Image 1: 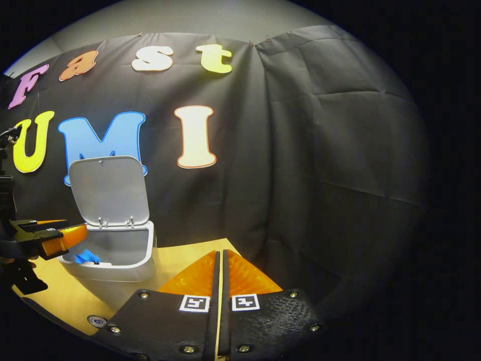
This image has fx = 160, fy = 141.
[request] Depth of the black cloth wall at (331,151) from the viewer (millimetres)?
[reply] 533 millimeters.
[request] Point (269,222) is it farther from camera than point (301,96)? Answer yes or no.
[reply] Yes.
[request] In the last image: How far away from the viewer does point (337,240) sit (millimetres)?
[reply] 530 millimeters.
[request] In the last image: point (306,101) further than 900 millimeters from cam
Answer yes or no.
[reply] No.
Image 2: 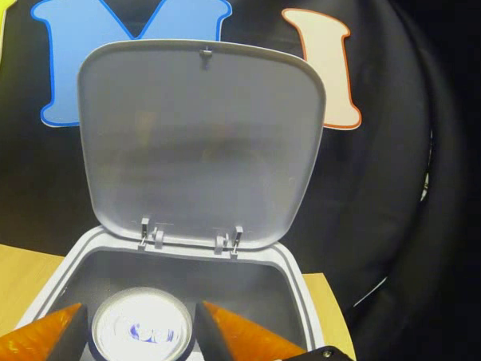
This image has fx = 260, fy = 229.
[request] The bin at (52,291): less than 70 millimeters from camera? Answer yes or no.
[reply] No.
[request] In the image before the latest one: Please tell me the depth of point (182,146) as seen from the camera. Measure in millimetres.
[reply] 592 millimeters.
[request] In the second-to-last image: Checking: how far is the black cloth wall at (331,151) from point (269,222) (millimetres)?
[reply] 525 millimeters.
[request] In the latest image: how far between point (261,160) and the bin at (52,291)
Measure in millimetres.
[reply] 191 millimeters.
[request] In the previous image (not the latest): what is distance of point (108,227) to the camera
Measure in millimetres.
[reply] 288 millimeters.
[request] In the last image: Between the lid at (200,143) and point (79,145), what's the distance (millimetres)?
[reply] 308 millimeters.
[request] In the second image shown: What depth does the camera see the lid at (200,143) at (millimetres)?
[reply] 184 millimeters.
